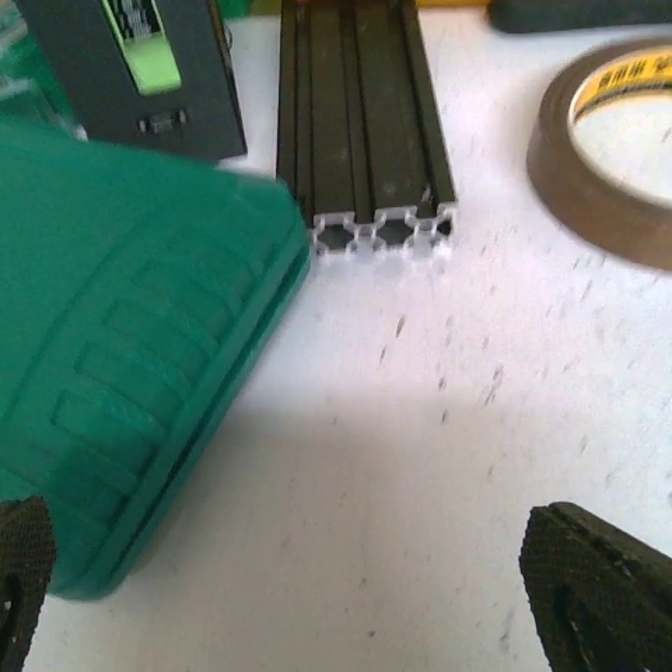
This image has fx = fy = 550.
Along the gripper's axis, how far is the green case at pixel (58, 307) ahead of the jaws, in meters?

0.059 m

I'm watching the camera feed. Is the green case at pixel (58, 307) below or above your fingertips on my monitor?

above

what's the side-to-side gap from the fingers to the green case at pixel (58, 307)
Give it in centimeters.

left: 6.1 cm

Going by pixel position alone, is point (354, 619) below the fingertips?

yes

